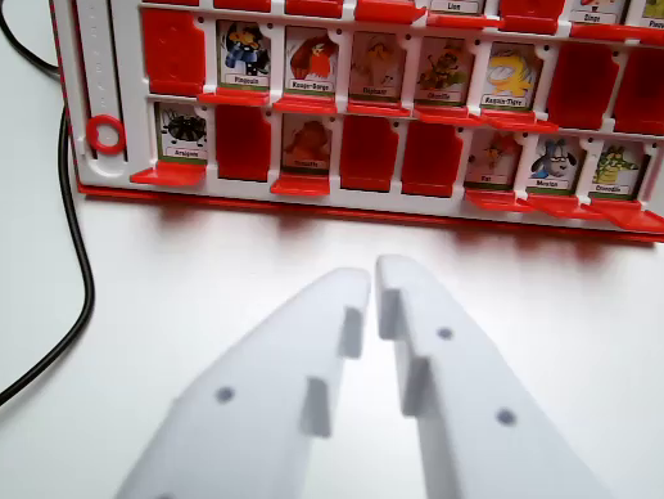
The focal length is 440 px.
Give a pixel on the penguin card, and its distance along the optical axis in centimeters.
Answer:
(245, 55), 20.5 centimeters

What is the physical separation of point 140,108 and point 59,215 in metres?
0.075

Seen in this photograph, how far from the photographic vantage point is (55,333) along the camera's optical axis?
0.213 metres

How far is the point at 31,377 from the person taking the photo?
19.5cm

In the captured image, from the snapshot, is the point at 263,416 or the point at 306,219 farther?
the point at 306,219

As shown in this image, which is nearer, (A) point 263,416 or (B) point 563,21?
(A) point 263,416

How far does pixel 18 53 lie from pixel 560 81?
311mm

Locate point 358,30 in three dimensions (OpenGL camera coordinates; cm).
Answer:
(1.2, 10.0, -19.9)

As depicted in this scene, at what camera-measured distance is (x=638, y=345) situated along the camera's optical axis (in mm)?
220

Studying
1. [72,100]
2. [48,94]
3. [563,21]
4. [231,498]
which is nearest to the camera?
[231,498]

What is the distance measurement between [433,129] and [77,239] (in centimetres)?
18.7

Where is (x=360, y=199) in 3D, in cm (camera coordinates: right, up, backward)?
(1.5, 2.6, -23.0)

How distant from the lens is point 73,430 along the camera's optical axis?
0.198 meters

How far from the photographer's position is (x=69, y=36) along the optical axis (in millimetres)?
199

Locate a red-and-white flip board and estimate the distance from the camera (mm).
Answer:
[78,10], 194 mm

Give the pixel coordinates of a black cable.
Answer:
(81,255)

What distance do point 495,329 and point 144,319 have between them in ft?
0.559

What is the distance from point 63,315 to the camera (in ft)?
0.708

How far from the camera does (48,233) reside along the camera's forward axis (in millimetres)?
231

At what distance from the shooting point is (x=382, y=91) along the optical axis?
0.696ft
